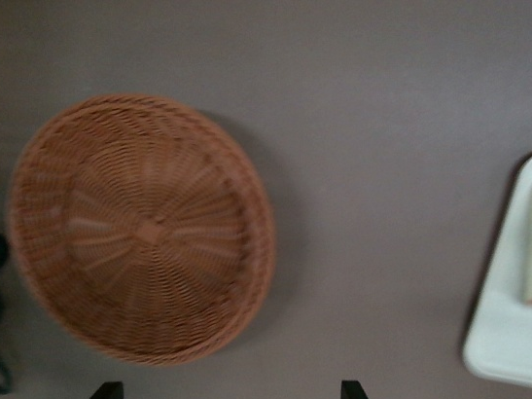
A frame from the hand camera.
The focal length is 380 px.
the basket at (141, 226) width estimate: 0.290 metres.
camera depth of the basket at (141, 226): 0.435 metres.
